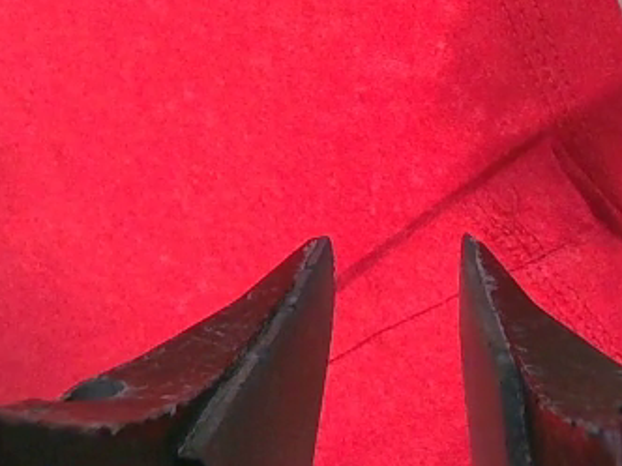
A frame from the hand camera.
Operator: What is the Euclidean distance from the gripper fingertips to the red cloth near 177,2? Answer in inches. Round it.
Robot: 4
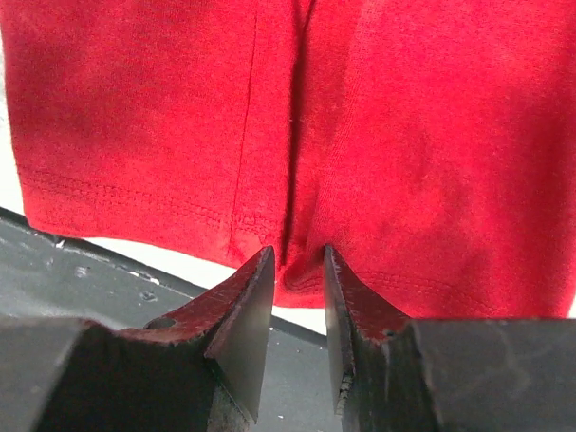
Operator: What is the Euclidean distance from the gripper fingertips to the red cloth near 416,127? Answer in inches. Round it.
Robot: 3
